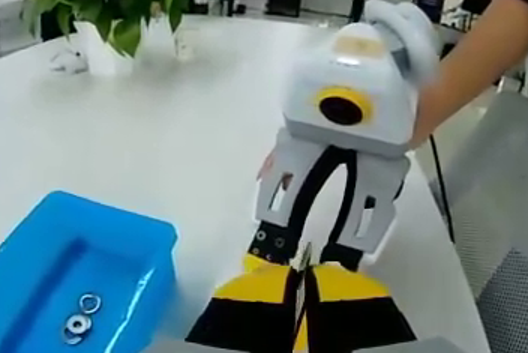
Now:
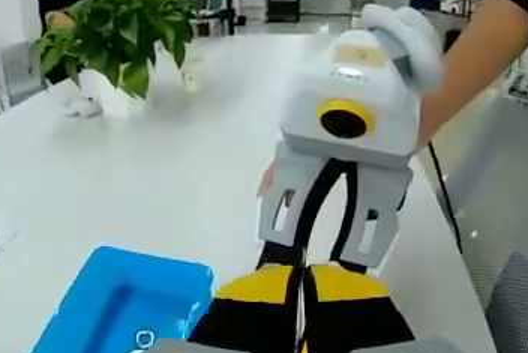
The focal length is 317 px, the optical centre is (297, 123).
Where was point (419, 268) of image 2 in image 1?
[410, 256]
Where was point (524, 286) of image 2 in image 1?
[522, 284]
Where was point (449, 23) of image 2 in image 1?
[448, 35]
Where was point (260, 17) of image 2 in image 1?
[260, 7]
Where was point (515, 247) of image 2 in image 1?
[513, 243]
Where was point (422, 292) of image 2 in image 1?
[413, 282]
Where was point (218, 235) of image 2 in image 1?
[191, 198]
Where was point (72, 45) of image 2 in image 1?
out of view
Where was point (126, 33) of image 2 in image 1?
out of view
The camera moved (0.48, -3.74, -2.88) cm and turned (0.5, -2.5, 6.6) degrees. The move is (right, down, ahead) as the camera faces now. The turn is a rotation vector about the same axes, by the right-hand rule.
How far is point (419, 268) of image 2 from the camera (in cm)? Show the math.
Same point in image 1: (410, 256)
Lens distortion: too large to triangulate
Estimated depth ≈ 28.8 cm
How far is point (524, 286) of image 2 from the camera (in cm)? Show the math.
Same point in image 1: (522, 284)
Lens distortion: too large to triangulate
Estimated depth ≈ 23.2 cm
